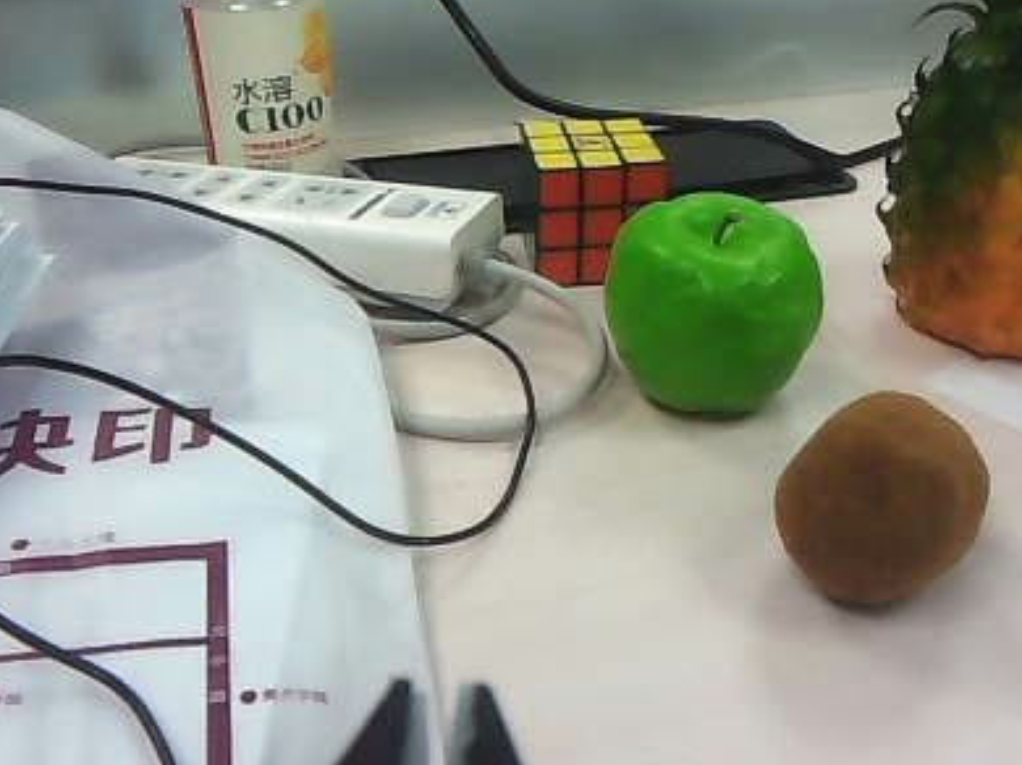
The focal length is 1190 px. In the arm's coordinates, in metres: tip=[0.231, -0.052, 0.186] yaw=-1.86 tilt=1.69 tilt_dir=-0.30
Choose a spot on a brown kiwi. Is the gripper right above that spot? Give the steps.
Brown kiwi: at (879, 496)
Spot straight below the gripper: below the image
Error right in the image ≈ 0.091 m
Error up in the image ≈ 0.199 m
Image right, in the arm's axes = (cos(yaw), sin(yaw)) = (cos(-1.86), sin(-1.86)) = (-0.285, -0.958)
Image up, in the arm's axes = (-sin(yaw), cos(yaw)) = (0.958, -0.285)
Move = error right × image right + error up × image up = 0.091 × (-0.285, -0.958) + 0.199 × (0.958, -0.285) = (0.165, -0.144) m
New position = tip + move = (0.231, -0.052) + (0.165, -0.144) = (0.396, -0.196) m
Length of the move = √(0.165² + (-0.144)²) = 0.219 m
Lined up (within 0.02 m)? 0.219 ≥ 0.02, so no
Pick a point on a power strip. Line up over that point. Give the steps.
Power strip: at (315, 216)
Spot straight below the gripper: below the image
Error right in the image ≈ -0.095 m
Error up in the image ≈ 0.380 m
Image right, in the arm's axes = (cos(yaw), sin(yaw)) = (cos(-1.86), sin(-1.86)) = (-0.285, -0.958)
Image up, in the arm's axes = (-sin(yaw), cos(yaw)) = (0.958, -0.285)
Move = error right × image right + error up × image up = -0.095 × (-0.285, -0.958) + 0.380 × (0.958, -0.285) = (0.391, -0.017) m
New position = tip + move = (0.231, -0.052) + (0.391, -0.017) = (0.622, -0.069) m
Length of the move = √(0.391² + (-0.017)²) = 0.391 m
Lined up before the move (within 0.02 m)? 0.391 ≥ 0.02, so no
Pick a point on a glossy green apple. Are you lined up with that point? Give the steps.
Glossy green apple: at (711, 299)
Spot straight below the gripper: below the image
Error right in the image ≈ 0.056 m
Error up in the image ≈ 0.287 m
Image right, in the arm's axes = (cos(yaw), sin(yaw)) = (cos(-1.86), sin(-1.86)) = (-0.285, -0.958)
Image up, in the arm's axes = (-sin(yaw), cos(yaw)) = (0.958, -0.285)
Move = error right × image right + error up × image up = 0.056 × (-0.285, -0.958) + 0.287 × (0.958, -0.285) = (0.259, -0.135) m
New position = tip + move = (0.231, -0.052) + (0.259, -0.135) = (0.490, -0.187) m
Length of the move = √(0.259² + (-0.135)²) = 0.292 m
Lined up (within 0.02 m)? 0.292 ≥ 0.02, so no
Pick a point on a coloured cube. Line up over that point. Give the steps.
Coloured cube: at (593, 200)
Spot straight below the gripper: below the image
Error right in the image ≈ 0.019 m
Error up in the image ≈ 0.400 m
Image right, in the arm's axes = (cos(yaw), sin(yaw)) = (cos(-1.86), sin(-1.86)) = (-0.285, -0.958)
Image up, in the arm's axes = (-sin(yaw), cos(yaw)) = (0.958, -0.285)
Move = error right × image right + error up × image up = 0.019 × (-0.285, -0.958) + 0.400 × (0.958, -0.285) = (0.378, -0.132) m
New position = tip + move = (0.231, -0.052) + (0.378, -0.132) = (0.609, -0.184) m
Length of the move = √(0.378² + (-0.132)²) = 0.400 m
Lined up before the move (within 0.02 m)? 0.400 ≥ 0.02, so no
